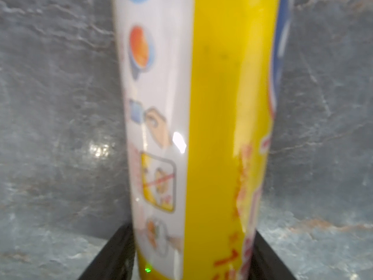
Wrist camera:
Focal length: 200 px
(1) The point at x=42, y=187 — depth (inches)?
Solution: ~3.4 in
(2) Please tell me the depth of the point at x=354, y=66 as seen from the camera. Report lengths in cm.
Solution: ~7.6 cm
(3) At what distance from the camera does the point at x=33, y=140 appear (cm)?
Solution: ~7.9 cm
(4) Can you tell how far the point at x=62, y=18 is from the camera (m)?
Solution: ~0.063 m
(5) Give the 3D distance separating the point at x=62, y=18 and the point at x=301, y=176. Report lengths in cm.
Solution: ~11.5 cm
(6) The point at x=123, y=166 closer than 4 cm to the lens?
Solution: No
